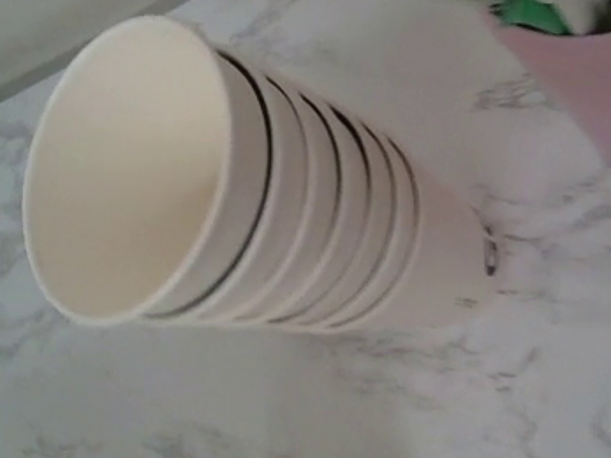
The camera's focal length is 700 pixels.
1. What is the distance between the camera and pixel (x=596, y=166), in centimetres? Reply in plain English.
The range from the camera to pixel (x=596, y=166) is 32.5 centimetres.
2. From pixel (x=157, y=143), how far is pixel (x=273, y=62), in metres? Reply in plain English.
The distance of pixel (x=157, y=143) from pixel (x=273, y=62) is about 0.254 metres.
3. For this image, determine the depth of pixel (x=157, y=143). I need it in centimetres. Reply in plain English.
The distance from the camera to pixel (x=157, y=143) is 24.7 centimetres.
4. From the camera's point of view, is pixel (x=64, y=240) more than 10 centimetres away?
Yes.
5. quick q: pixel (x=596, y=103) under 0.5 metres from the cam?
Yes.
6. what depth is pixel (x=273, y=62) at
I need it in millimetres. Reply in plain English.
From where the picture was taken, pixel (x=273, y=62) is about 484 millimetres away.
